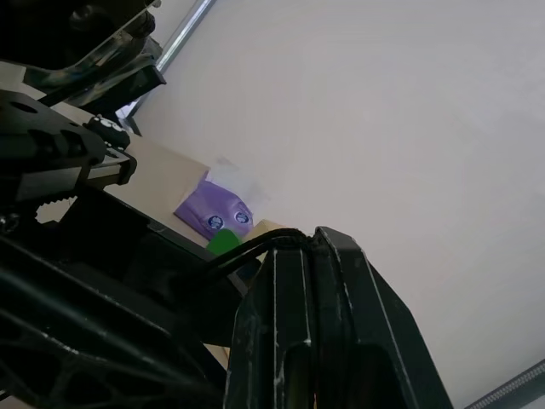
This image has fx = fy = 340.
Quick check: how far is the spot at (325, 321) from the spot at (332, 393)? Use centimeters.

Approx. 1.3 cm

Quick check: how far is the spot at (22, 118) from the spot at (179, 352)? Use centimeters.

Approx. 7.4 cm

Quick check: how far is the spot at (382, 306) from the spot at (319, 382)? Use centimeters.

Approx. 1.9 cm

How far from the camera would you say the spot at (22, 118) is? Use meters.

Approx. 0.089 m

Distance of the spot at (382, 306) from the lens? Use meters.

Approx. 0.065 m

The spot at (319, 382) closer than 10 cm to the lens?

Yep

